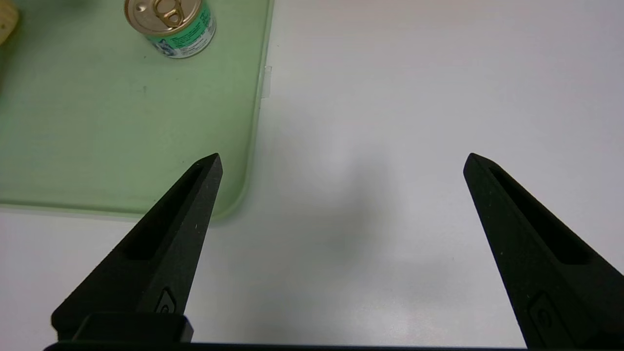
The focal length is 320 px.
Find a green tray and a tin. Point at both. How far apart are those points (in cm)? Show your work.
Green tray: pixel (118, 112), depth ≈ 27.6 cm
Tin: pixel (174, 22), depth ≈ 25.5 cm
Difference in the image plane ≈ 9.0 cm
Depth difference = 27.6 - 25.5 = 2.1 cm
Total distance = √(difference in the image plane² + depth difference²) = √(9.0² + 2.1²) = 9.2 cm
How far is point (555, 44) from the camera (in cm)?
28.0
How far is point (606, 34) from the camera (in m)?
0.280
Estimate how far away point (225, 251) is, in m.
0.239
